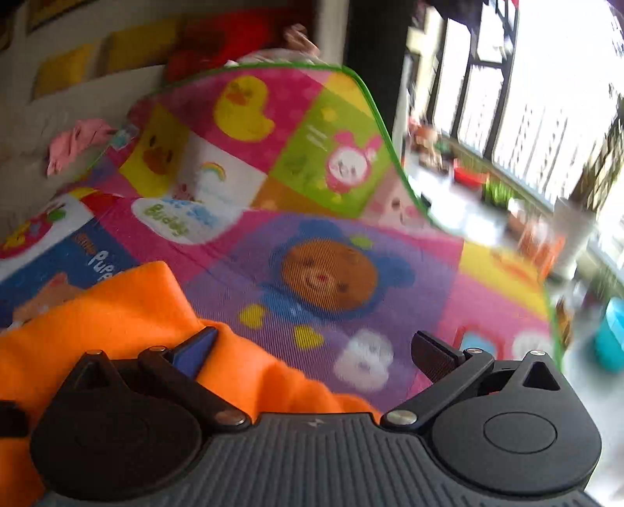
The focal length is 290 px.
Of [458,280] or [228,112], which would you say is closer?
[458,280]

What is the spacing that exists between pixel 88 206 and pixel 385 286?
1.477 ft

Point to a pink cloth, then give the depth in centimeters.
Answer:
(78, 140), 71.1 centimeters

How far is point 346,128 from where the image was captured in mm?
492

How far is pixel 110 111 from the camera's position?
0.911 m

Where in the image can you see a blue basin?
(612, 335)

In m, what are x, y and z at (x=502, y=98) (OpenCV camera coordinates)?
(1.681, -1.479, 1.893)

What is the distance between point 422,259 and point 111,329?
26.4 centimetres

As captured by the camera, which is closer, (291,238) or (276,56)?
(291,238)

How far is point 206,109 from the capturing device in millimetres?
481

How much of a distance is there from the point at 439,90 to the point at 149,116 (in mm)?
3457

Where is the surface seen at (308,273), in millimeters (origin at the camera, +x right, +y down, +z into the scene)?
(-6, 10, 258)

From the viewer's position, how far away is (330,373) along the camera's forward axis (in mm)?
186

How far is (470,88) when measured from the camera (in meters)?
2.349

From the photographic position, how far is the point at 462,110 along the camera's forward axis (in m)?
2.572

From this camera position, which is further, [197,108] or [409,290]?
[197,108]

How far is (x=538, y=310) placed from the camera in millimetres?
230

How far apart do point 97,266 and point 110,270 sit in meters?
0.026

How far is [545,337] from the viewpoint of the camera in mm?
204

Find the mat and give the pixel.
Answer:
(332, 233)

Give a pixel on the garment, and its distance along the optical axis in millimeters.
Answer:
[116,312], 104 millimeters
